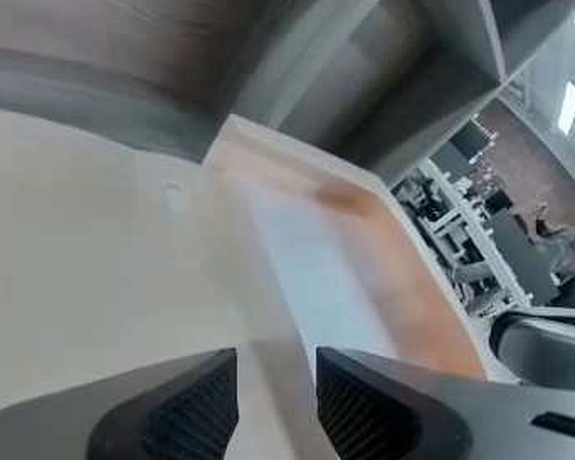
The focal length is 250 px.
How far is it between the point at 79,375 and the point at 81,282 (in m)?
0.044

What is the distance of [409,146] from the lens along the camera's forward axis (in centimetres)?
35.8

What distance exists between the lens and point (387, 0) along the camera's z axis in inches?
9.58

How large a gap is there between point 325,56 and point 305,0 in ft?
0.232

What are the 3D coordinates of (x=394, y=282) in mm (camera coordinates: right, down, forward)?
(118, 59, 267)

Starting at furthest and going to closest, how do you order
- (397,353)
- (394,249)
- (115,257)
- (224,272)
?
(394,249) > (397,353) > (224,272) > (115,257)

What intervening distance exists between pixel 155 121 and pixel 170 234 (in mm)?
128

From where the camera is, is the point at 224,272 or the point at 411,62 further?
the point at 411,62

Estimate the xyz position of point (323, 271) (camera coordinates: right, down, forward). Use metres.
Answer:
(0.034, 0.039, 0.235)

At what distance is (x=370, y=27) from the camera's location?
0.900 ft

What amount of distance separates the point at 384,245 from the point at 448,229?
8.791ft

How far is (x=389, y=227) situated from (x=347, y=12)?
216 mm

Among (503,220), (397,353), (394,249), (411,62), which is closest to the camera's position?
(397,353)

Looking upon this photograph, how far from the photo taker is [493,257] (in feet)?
5.340

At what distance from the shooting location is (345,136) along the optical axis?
1.462 ft

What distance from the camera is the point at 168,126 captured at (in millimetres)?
217

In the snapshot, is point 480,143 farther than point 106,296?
Yes

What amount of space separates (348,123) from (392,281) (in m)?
0.288

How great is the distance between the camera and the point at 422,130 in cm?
34.1

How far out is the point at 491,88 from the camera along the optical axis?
0.860 feet

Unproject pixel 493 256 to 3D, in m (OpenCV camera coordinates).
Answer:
(1.559, 0.206, 1.628)

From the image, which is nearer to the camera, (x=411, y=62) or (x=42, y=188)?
(x=42, y=188)

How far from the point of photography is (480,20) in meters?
0.176
